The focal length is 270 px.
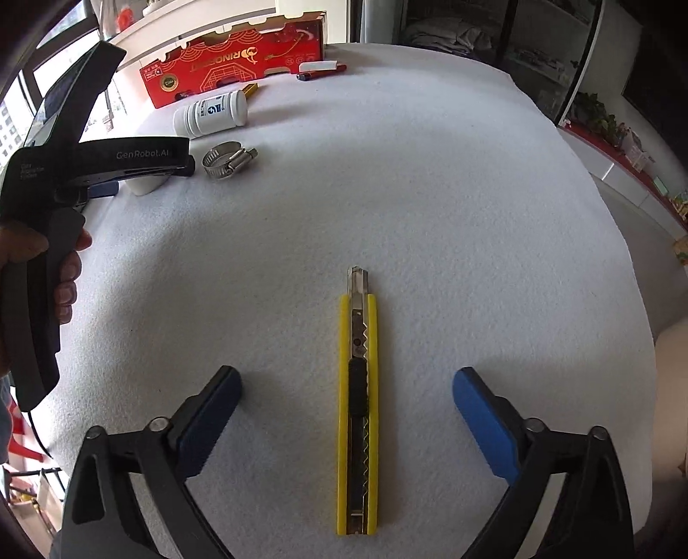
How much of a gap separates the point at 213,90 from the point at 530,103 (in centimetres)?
51.4

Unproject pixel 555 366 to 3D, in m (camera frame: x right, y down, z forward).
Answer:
(0.117, 0.040, 0.111)

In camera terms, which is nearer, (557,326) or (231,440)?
(231,440)

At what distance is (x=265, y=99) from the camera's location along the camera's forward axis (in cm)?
23.4

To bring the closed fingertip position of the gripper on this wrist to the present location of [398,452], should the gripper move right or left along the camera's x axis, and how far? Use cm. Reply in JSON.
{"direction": "right", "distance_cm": 2.1}

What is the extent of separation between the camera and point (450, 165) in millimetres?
177

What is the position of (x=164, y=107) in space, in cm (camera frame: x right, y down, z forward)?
(-29.4, -30.1, 26.8)

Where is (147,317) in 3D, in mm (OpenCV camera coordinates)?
(-116, 13, 123)

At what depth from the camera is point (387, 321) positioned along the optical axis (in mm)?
124

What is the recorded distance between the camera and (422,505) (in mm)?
86

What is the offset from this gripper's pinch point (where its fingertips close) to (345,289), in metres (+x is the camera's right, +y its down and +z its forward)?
(-0.002, -0.039, 0.002)

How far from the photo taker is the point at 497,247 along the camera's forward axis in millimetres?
144

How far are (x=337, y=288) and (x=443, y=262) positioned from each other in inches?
2.35

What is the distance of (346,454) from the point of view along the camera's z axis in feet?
0.316

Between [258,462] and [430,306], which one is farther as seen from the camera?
[430,306]

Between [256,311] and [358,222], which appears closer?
[256,311]

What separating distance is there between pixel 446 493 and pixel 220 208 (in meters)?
0.207

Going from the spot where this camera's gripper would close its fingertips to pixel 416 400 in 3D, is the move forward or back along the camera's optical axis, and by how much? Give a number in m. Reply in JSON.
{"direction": "back", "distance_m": 0.021}

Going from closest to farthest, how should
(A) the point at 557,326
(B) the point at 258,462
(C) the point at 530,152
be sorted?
(B) the point at 258,462 < (A) the point at 557,326 < (C) the point at 530,152

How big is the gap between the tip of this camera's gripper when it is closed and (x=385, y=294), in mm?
40

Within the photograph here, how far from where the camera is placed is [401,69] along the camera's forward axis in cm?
28.6

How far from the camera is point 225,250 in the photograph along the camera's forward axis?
14.1 cm

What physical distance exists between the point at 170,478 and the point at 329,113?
0.274 m

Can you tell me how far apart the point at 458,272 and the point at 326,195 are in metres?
0.092

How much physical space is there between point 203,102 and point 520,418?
0.306 metres

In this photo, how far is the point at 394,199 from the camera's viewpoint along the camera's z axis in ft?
0.517

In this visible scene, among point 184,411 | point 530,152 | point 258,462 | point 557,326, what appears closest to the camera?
point 184,411
